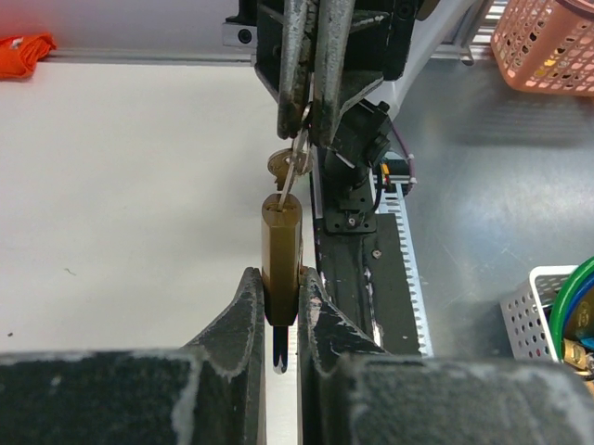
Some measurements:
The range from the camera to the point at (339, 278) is 51.2cm.
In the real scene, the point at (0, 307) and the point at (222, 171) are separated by 31.9cm, point to point.
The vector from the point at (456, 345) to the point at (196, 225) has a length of 36.0cm.
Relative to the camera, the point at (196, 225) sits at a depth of 53.2cm.
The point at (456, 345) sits 48.6cm from the camera.
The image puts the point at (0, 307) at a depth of 46.1cm.
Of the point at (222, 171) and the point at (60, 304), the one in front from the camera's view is the point at (60, 304).
